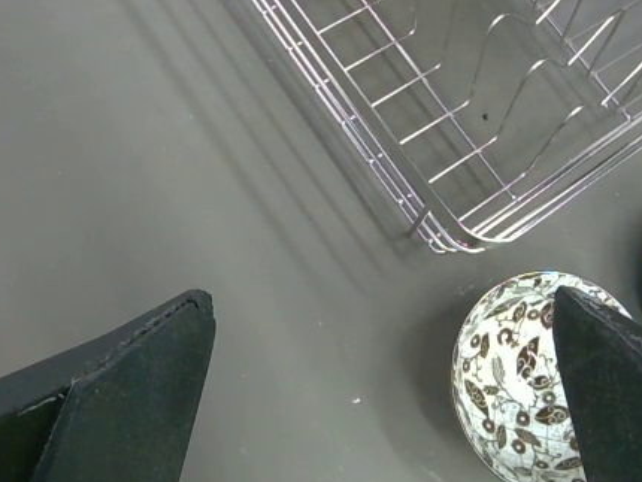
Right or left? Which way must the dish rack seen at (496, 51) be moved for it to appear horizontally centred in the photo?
left
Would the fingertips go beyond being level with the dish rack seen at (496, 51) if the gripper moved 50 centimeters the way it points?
yes
